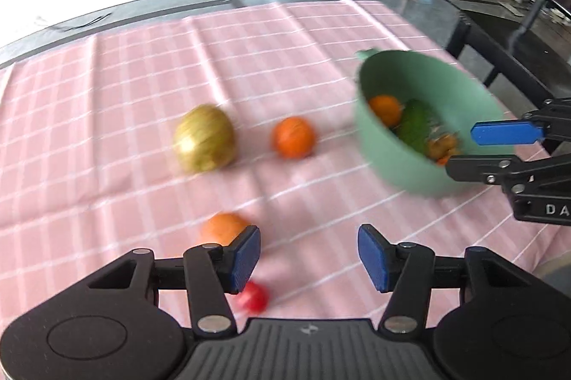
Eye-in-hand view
camera to the green bowl at (405,75) distance pls
In centimetres, please. Just the number.
Answer:
39.4
width of the large orange at (294,140) (centimetres)? Just the number.
Answer:
4.5
How much distance separates the camera from the red cherry tomato at (253,299) (centimetres)? Just the number.
Answer:
22.4
